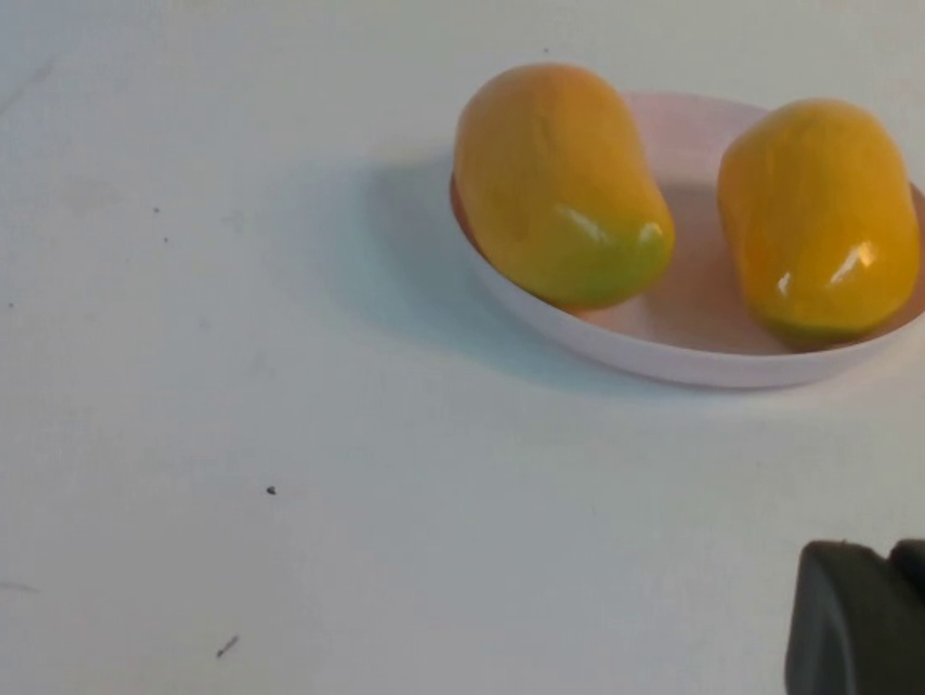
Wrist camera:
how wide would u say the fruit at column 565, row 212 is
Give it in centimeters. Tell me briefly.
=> Around 6.3 cm, I'd say.
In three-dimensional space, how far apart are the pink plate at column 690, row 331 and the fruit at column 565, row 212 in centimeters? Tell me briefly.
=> About 7.0 cm, straight-line.
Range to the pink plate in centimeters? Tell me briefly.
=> Estimated at 34.7 cm.
